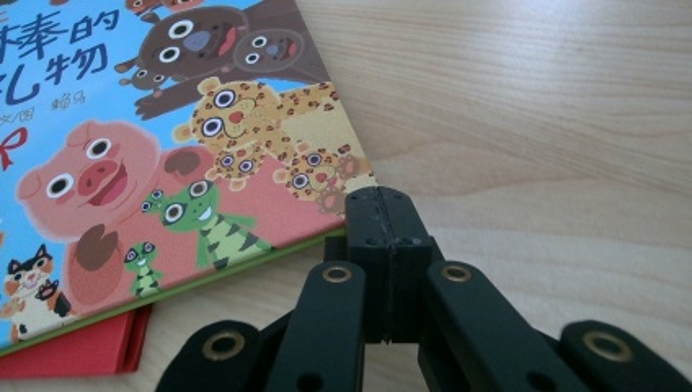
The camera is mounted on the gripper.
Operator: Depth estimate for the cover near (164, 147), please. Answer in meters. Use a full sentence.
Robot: From where the picture was taken, the cover near (164, 147) is about 0.128 meters away.
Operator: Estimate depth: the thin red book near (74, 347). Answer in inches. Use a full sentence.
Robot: Relative to the camera, the thin red book near (74, 347) sits at a depth of 4.6 inches.
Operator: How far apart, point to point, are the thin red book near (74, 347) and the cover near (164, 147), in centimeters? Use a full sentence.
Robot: The thin red book near (74, 347) and the cover near (164, 147) sit about 7.3 centimeters from each other.
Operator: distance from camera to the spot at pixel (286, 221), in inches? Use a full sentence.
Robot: In camera coordinates, the spot at pixel (286, 221) has a depth of 3.9 inches.
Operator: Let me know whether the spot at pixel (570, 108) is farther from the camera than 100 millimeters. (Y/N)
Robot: Y
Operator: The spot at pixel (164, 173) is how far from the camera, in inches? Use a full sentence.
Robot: The estimated depth of the spot at pixel (164, 173) from the camera is 4.7 inches.
